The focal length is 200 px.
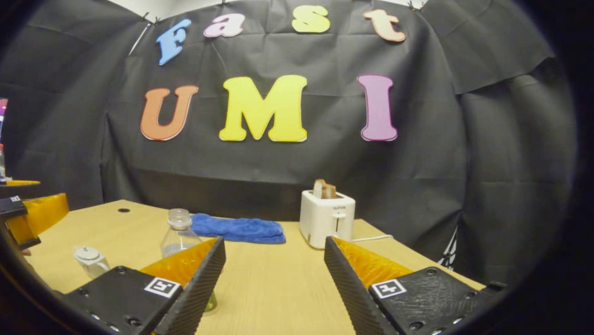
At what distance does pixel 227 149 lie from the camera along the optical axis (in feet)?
2.465

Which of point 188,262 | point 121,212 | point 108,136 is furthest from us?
point 108,136

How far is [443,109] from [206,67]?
3.786 ft

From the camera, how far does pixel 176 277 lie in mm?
80

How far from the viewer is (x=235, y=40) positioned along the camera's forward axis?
0.773 meters

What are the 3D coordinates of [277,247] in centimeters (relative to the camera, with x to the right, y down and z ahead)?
(-5.3, 27.2, 55.3)

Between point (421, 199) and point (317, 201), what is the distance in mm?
505

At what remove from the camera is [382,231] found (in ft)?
2.436

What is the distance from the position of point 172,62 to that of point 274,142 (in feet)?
2.530

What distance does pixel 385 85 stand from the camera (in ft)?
2.400

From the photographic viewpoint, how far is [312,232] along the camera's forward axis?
0.546m

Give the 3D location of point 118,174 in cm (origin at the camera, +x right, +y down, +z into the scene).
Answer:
(-94.5, 7.0, 74.8)

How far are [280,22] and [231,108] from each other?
61.8 cm

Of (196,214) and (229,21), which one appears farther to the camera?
(229,21)

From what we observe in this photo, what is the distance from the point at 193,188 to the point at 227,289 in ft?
1.819

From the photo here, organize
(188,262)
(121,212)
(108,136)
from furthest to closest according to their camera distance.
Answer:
(108,136) → (121,212) → (188,262)

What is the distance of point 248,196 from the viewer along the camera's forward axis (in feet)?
2.479

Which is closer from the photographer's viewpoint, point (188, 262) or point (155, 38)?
point (188, 262)

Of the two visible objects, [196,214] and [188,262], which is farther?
[196,214]

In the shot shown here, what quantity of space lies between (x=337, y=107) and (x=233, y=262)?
698 millimetres

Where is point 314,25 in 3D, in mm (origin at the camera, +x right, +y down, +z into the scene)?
(114, -819, 782)

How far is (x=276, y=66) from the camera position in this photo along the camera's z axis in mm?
769

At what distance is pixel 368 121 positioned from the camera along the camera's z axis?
729mm
